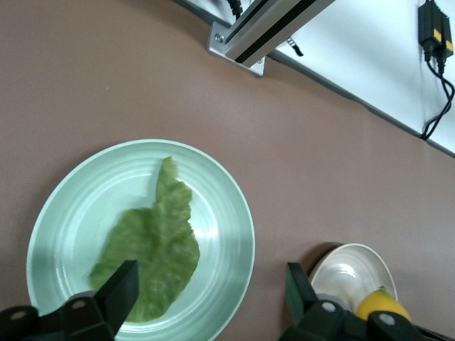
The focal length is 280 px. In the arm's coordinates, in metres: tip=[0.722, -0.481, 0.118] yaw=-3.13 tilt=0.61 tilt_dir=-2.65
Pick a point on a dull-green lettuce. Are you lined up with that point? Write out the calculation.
Dull-green lettuce: pixel (153, 245)
Going straight down, the gripper lands at: (159, 259)
Error right in the picture ~ -0.006 m
Error up in the picture ~ 0.013 m
Picture right, in the arm's axes = (cos(yaw), sin(yaw)) = (cos(-3.13), sin(-3.13)) = (-1.000, -0.012)
Picture up, in the arm's axes = (-sin(yaw), cos(yaw)) = (0.012, -1.000)
Move = error right * picture right + error up * picture up = -0.006 * (-1.000, -0.012) + 0.013 * (0.012, -1.000) = (0.006, -0.013) m
New position = tip + move = (0.722, -0.481) + (0.006, -0.013) = (0.728, -0.494) m
Length of the move = sqrt(0.006**2 + (-0.013)**2) = 0.014 m
Lined up (within 0.02 m)? 0.014 < 0.02, so yes
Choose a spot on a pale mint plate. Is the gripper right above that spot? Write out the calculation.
Pale mint plate: pixel (227, 206)
Going straight down, the gripper lands at: (159, 259)
Error right in the picture ~ 0.071 m
Error up in the picture ~ 0.050 m
Picture right, in the arm's axes = (cos(yaw), sin(yaw)) = (cos(-3.13), sin(-3.13)) = (-1.000, -0.012)
Picture up, in the arm's axes = (-sin(yaw), cos(yaw)) = (0.012, -1.000)
Move = error right * picture right + error up * picture up = 0.071 * (-1.000, -0.012) + 0.050 * (0.012, -1.000) = (-0.070, -0.051) m
New position = tip + move = (0.722, -0.481) + (-0.070, -0.051) = (0.652, -0.532) m
Length of the move = sqrt((-0.070)**2 + (-0.051)**2) = 0.087 m
Lined up (within 0.02 m)? 0.087 >= 0.02, so no
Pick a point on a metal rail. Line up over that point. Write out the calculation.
Metal rail: pixel (263, 29)
Going straight down, the gripper lands at: (159, 259)
Error right in the picture ~ 0.082 m
Error up in the picture ~ 0.226 m
Picture right, in the arm's axes = (cos(yaw), sin(yaw)) = (cos(-3.13), sin(-3.13)) = (-1.000, -0.012)
Picture up, in the arm's axes = (-sin(yaw), cos(yaw)) = (0.012, -1.000)
Move = error right * picture right + error up * picture up = 0.082 * (-1.000, -0.012) + 0.226 * (0.012, -1.000) = (-0.079, -0.227) m
New position = tip + move = (0.722, -0.481) + (-0.079, -0.227) = (0.643, -0.708) m
Length of the move = sqrt((-0.079)**2 + (-0.227)**2) = 0.240 m
Already lined up (within 0.02 m)? 0.240 >= 0.02, so no
